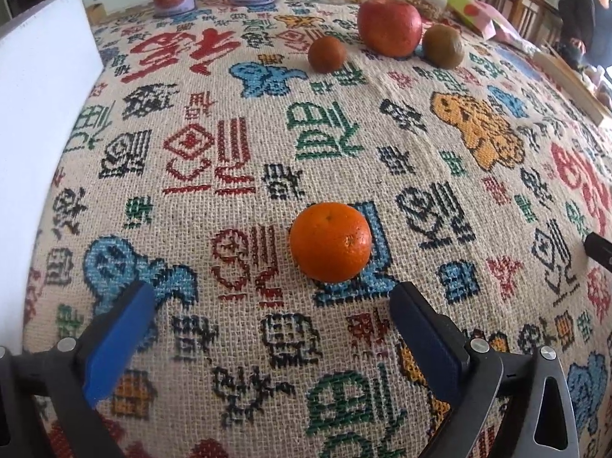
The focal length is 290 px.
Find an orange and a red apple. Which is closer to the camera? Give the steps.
Orange: at (331, 242), depth ≈ 10.0 cm
Red apple: at (389, 27), depth ≈ 20.4 cm
Comparison: 10.0 < 20.4
Closer: orange
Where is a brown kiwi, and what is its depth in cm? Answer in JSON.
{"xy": [443, 46], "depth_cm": 21.1}
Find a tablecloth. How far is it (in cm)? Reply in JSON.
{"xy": [227, 120], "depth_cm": 17.7}
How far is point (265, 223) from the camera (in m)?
0.132
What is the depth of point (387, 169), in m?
0.150
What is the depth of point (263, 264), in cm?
12.1
